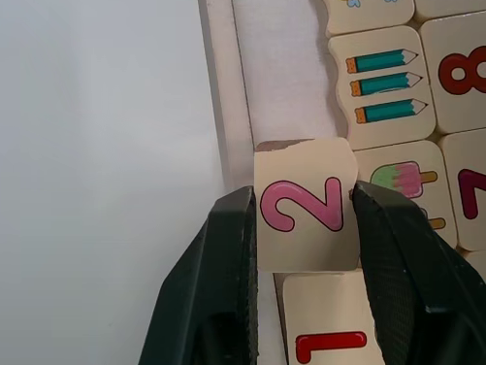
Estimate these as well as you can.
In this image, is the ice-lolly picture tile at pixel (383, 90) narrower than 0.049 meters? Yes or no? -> Yes.
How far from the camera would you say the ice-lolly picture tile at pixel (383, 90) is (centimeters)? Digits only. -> 11.7
